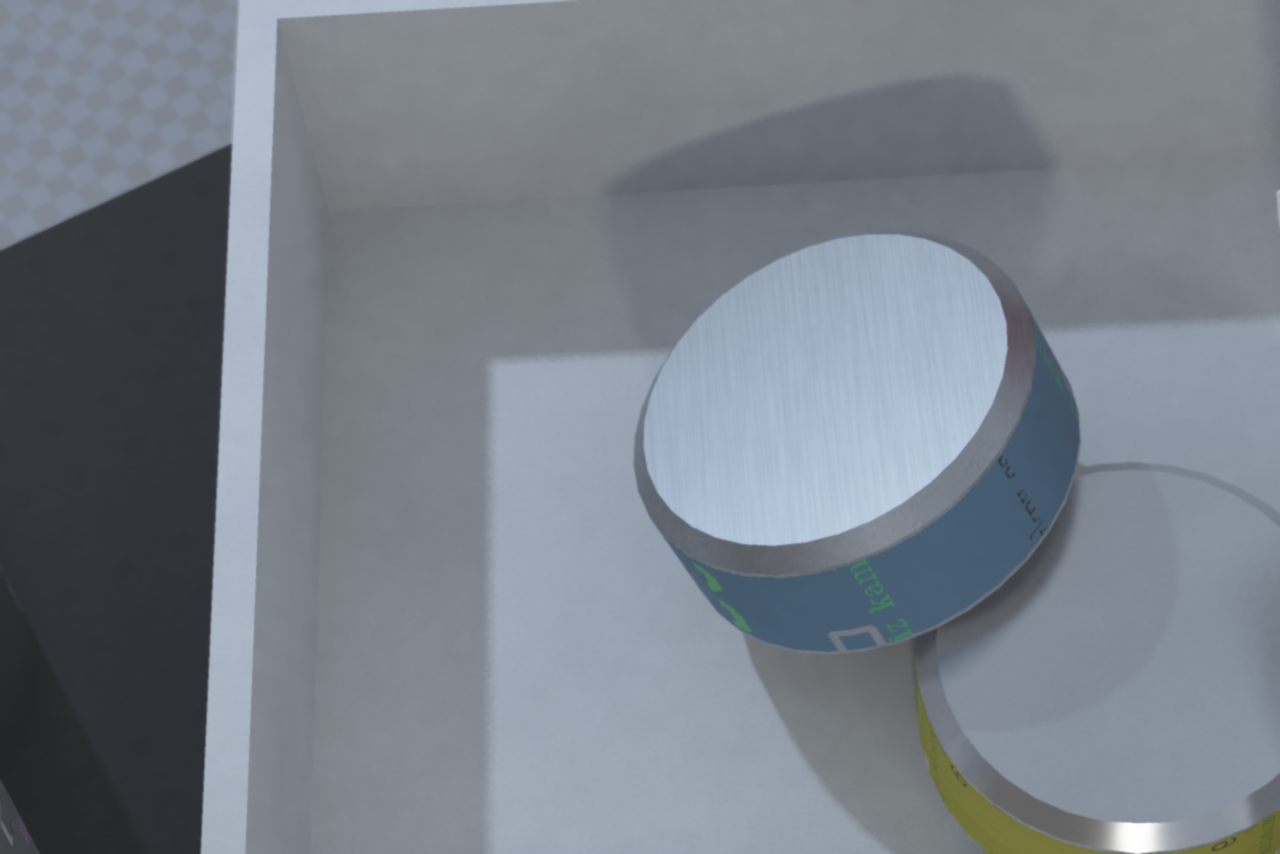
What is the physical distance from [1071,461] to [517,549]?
0.125 metres

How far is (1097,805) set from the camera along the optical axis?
0.729 metres

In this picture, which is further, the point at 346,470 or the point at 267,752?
the point at 346,470

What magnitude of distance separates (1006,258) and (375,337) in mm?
138

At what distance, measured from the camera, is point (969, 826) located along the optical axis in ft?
2.483

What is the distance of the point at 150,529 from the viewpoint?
82.0cm

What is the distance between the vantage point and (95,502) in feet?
2.705

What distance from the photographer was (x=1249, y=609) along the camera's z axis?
29.44 inches

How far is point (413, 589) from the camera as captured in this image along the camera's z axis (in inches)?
31.67

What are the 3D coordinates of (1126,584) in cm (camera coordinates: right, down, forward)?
(9.5, 3.1, 75.3)

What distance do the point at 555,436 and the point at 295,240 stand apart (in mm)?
70

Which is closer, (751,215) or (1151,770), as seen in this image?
(1151,770)

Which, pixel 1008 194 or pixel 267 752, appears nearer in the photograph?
pixel 267 752

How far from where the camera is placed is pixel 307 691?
0.784 m

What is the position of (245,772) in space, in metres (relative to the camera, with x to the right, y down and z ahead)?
(-0.072, 0.063, 0.706)

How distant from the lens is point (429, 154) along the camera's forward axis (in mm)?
836

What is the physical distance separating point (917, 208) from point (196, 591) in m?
0.178

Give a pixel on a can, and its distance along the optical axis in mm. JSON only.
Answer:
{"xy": [858, 442], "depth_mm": 740}
